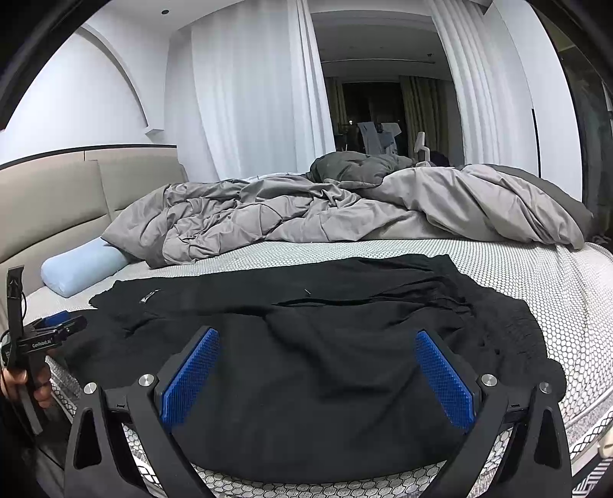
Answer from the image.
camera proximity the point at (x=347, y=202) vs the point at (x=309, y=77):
The point at (x=347, y=202).
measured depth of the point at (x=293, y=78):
1.43 m.
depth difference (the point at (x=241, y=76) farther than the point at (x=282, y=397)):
1.30 m.
